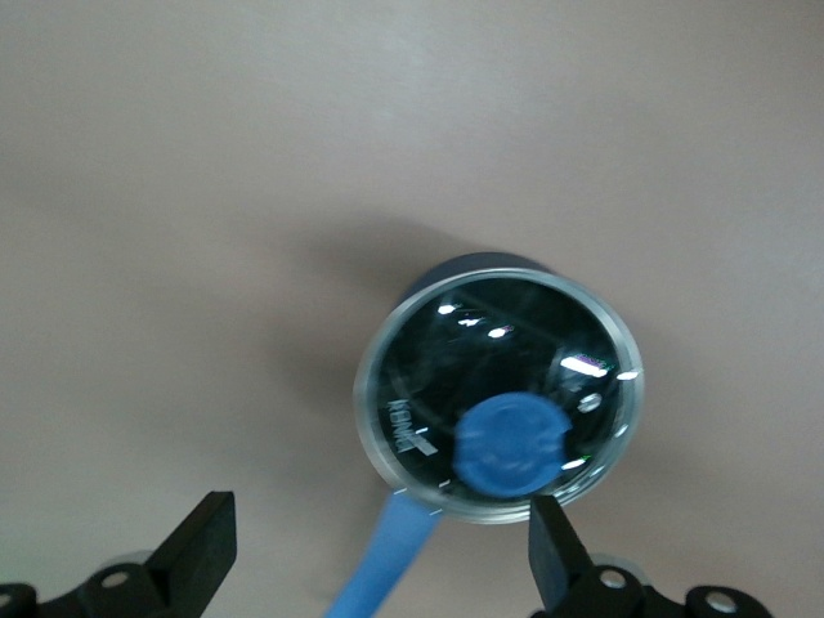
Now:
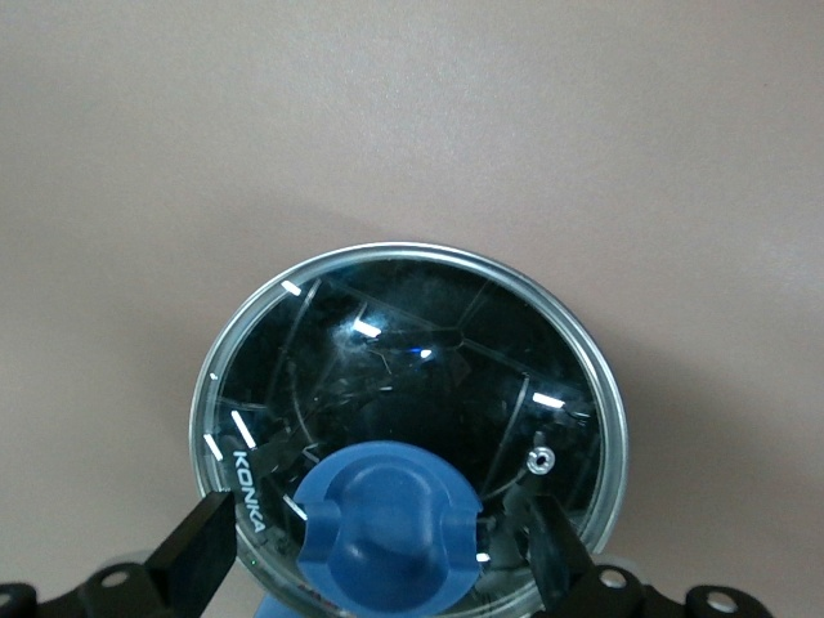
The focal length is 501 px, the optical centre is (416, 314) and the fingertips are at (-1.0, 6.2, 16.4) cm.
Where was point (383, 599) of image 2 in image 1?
[503, 483]
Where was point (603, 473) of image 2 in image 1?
[620, 411]
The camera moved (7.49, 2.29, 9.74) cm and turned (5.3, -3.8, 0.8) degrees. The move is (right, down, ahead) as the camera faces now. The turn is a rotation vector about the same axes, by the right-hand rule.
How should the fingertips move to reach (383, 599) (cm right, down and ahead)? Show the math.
In image 1: (503, 483)
Lens distortion: small
With the camera's turn undone = (503, 483) rotated by (-5.3, 3.8, -0.8) degrees = (544, 538)
Parallax in x = 544 - 383 = 161 px
Pixels from centre = 544 - 416 = 128 px
Depth = (focal length * move right - pixels from centre * move ahead) / parallax = (501 * 7.49 - 128 * 9.74) / 161 = (3752.49 - 1246.72) / 161 = 2505.77 / 161 = 15.6 cm
Right of the camera = (x - centre x) * depth / focal length = (383 - 416) * 15.6 / 501 = -1.0 cm
Down from the camera = (y - centre y) * depth / focal length = (599 - 314) * 15.6 / 501 = 8.9 cm
From the fingertips = (right, down, depth) - fingertips = (-1.0, 8.9, 15.6) - (-1.0, 6.2, 16.4) = (0.0, 2.7, -0.8) cm
Between the fingers? no
